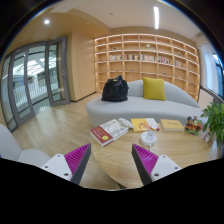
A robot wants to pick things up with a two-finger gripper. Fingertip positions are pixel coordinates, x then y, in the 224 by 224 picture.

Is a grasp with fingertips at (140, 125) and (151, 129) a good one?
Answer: No

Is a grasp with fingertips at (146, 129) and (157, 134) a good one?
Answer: Yes

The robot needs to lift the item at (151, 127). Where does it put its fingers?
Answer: [[145, 129], [158, 134]]

